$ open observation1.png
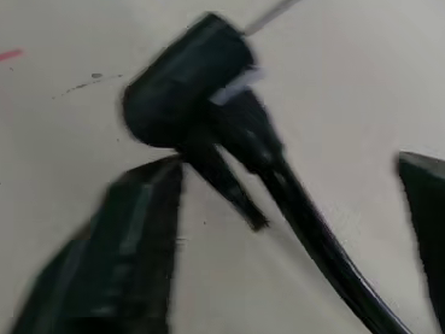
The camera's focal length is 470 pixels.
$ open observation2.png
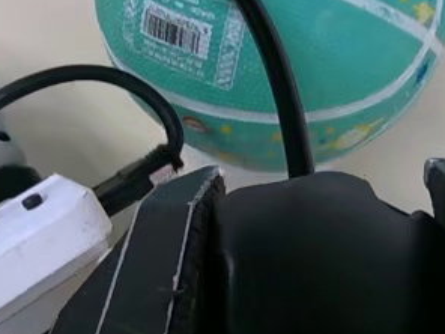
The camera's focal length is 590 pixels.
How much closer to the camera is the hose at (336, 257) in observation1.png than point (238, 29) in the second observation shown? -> 10.4 cm
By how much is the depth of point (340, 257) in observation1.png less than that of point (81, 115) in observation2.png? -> 21.1 cm
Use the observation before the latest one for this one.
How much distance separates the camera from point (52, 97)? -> 14.5 cm
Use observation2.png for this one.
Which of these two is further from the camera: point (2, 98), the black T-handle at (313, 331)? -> point (2, 98)
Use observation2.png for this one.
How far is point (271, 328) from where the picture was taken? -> 7.1 cm
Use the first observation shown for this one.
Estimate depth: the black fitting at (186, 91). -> 10.5 cm
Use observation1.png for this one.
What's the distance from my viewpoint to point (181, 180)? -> 11.5 cm
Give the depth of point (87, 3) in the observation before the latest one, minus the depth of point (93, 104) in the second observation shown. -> -15.9 cm
